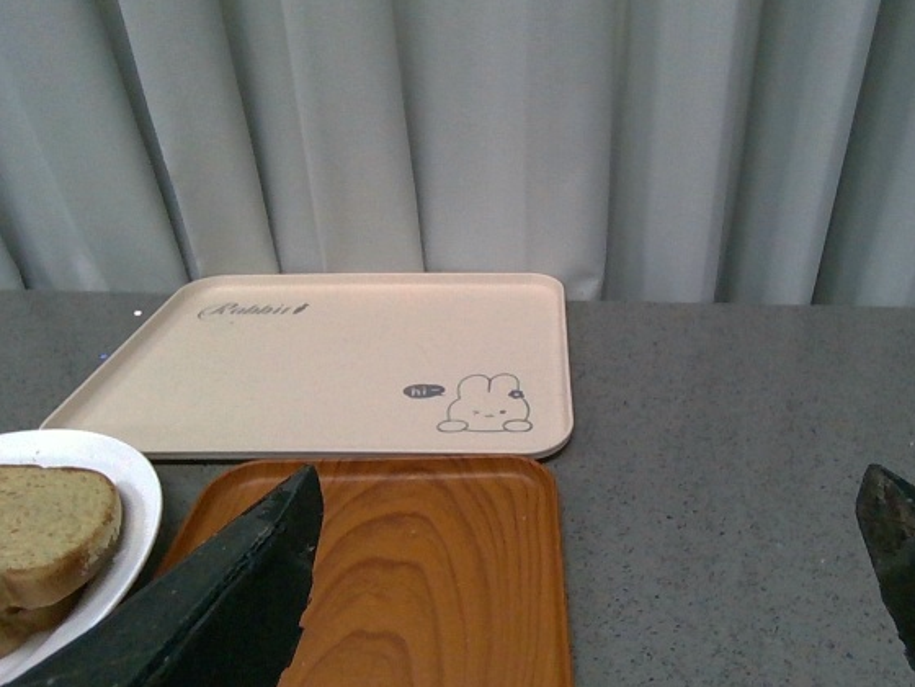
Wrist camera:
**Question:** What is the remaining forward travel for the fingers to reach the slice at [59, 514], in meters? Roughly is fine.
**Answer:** ~0.17m

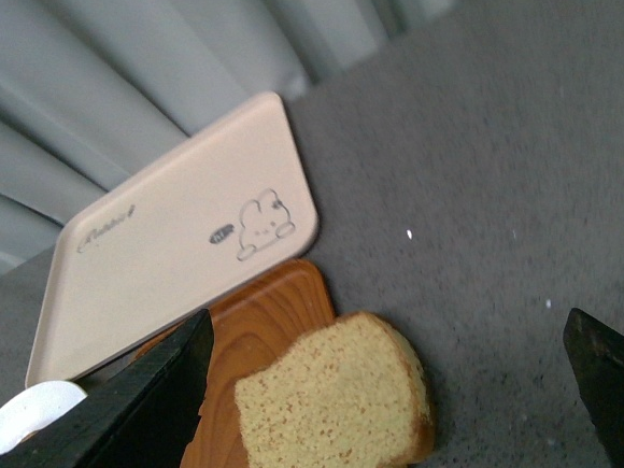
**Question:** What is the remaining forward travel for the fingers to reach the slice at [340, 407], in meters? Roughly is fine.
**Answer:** ~0.10m

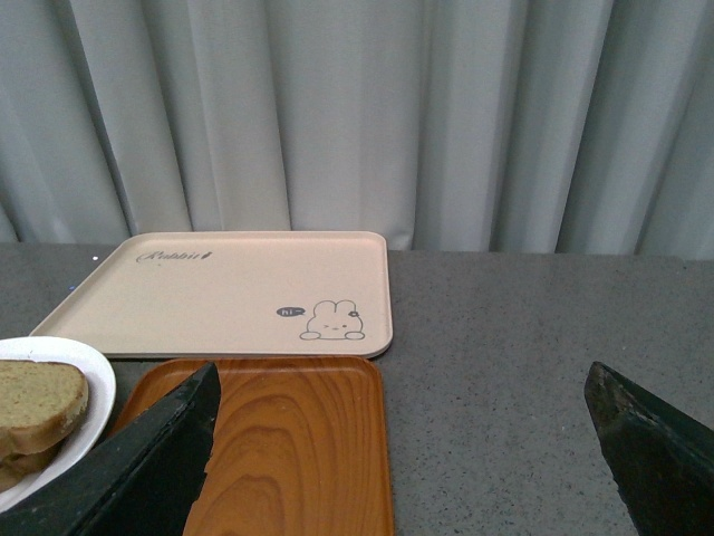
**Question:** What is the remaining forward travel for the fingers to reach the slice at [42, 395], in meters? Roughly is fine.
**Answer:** ~0.17m

